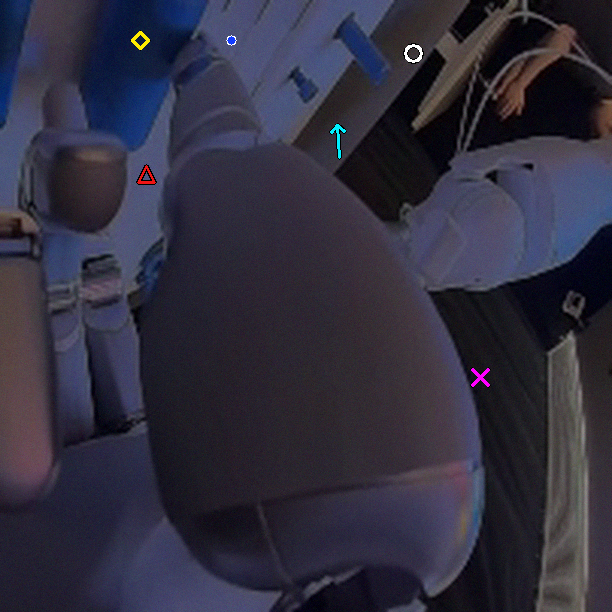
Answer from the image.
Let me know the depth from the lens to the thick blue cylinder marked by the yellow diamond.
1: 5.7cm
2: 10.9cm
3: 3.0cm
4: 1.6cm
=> 2
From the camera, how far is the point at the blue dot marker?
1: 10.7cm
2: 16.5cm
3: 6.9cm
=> 2
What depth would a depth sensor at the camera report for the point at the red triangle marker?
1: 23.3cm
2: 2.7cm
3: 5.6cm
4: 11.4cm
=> 1
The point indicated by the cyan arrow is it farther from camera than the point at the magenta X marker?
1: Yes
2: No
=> 2
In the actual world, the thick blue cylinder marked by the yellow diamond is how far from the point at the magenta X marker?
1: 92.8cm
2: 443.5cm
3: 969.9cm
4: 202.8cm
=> 4
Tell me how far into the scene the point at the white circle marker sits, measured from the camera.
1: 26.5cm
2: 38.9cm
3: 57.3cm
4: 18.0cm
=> 3
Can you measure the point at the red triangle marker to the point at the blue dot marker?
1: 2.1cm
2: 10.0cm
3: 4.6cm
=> 2
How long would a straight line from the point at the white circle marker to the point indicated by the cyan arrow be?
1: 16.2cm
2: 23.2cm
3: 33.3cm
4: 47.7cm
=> 1
